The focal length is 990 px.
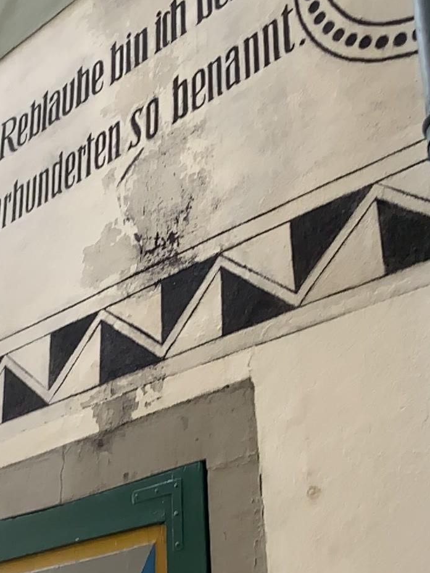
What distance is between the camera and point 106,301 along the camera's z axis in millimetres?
2463

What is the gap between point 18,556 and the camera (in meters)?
2.40

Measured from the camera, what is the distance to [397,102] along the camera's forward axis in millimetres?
2026

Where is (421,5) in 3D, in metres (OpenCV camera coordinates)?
(0.38, -0.52, 1.88)

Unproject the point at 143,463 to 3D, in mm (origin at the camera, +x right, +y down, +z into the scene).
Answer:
(-160, 397, 2197)

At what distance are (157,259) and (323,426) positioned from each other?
69 centimetres

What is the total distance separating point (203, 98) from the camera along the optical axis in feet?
8.06

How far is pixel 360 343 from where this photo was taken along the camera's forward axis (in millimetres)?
1873

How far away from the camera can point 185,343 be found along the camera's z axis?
221cm

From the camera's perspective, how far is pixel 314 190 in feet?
6.86

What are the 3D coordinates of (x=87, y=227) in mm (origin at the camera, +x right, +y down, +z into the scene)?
(-339, -158, 2626)

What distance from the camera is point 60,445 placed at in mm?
2425

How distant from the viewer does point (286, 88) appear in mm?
2257
